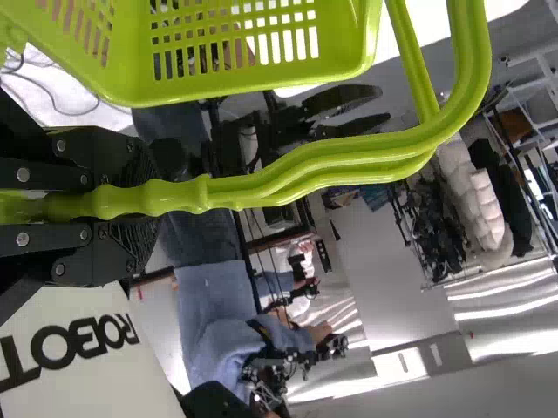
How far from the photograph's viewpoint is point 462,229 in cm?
321.5

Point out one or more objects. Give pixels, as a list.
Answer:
- green plastic handle [305, 177]

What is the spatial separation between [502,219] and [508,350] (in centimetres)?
139.5

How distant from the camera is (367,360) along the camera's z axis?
11.787 feet

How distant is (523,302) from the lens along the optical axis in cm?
324.8

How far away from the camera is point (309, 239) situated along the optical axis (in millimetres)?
1957

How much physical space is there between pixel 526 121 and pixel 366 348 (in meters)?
2.759

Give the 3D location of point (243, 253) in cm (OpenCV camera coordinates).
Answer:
(-11.5, 15.9, 113.5)

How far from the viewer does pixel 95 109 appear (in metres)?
1.669

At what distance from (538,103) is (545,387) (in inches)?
103.85

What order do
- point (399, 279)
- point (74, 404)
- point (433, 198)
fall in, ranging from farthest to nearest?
point (399, 279)
point (433, 198)
point (74, 404)

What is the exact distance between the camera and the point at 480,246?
312.4 cm

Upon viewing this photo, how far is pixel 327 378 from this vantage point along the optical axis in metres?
3.695

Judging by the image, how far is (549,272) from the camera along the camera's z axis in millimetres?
3189

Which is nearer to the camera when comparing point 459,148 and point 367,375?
point 459,148

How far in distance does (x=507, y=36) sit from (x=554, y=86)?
52.6cm

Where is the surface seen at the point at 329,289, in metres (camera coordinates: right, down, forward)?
(0.560, 0.927, 3.779)

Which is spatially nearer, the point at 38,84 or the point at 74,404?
the point at 74,404
